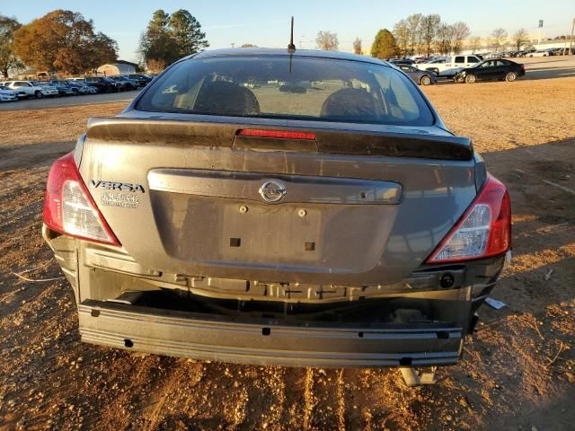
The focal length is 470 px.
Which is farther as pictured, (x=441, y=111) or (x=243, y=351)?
(x=441, y=111)

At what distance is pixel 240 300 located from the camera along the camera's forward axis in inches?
84.7

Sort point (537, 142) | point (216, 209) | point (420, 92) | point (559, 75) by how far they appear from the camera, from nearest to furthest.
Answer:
point (216, 209), point (420, 92), point (537, 142), point (559, 75)

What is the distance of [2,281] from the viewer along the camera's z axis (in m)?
3.77

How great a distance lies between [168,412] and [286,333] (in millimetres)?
896

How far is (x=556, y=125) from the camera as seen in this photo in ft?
41.3

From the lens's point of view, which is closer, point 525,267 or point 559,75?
point 525,267

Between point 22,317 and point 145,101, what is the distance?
177 centimetres

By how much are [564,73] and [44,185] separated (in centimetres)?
3956

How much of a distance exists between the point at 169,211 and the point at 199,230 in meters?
0.15

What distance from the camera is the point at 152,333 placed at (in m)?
2.04

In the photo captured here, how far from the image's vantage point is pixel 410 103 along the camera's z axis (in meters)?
2.93

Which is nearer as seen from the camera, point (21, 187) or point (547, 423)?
point (547, 423)

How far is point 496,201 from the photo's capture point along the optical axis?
212cm

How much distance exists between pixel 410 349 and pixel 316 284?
1.61 ft

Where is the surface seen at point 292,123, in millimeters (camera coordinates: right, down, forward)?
(22, -413, 2105)

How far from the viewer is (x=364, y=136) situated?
1.96 meters

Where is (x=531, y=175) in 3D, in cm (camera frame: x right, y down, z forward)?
(385, -63, 742)

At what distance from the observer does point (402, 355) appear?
6.68ft

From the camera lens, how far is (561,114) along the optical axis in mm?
14727

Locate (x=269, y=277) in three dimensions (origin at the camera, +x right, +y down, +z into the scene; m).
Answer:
(-0.08, 0.27, 2.03)

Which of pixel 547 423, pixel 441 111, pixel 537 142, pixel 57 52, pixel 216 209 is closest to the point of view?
pixel 216 209

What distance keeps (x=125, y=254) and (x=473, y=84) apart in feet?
111
